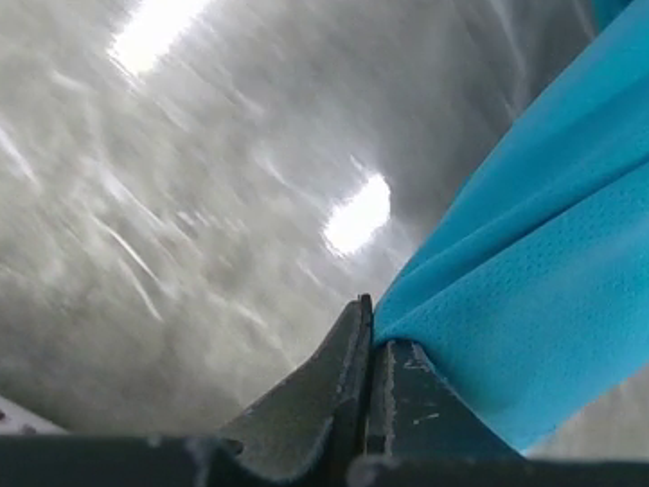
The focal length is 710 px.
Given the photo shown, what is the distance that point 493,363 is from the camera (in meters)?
0.129

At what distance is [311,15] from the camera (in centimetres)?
19.3

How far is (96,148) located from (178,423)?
4.13 inches

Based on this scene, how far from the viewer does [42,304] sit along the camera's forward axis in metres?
0.242

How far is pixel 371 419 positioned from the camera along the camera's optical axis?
0.090 m

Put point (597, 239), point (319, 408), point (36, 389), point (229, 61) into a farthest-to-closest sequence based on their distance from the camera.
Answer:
point (36, 389), point (229, 61), point (597, 239), point (319, 408)

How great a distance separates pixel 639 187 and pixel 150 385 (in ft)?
0.612

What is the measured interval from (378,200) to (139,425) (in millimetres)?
124

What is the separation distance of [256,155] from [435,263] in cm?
9.6

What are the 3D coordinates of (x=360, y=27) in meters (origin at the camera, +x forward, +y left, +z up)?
(0.194, -0.010, 0.059)

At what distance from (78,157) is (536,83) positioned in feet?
0.447

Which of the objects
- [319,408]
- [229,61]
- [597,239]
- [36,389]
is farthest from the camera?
[36,389]

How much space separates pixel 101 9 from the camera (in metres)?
0.197

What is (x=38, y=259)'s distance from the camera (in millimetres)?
235

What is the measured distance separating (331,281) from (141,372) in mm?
76

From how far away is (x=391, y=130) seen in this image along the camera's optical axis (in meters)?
0.206

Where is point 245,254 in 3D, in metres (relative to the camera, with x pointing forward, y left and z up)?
(0.228, 0.025, -0.003)

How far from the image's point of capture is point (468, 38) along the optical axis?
0.192 m

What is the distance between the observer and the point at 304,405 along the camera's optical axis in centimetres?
9.2

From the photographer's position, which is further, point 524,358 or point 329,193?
point 329,193

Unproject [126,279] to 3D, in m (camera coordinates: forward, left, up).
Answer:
(0.236, 0.063, -0.012)

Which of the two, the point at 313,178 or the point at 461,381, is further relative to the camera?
the point at 313,178

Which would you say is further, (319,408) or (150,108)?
(150,108)
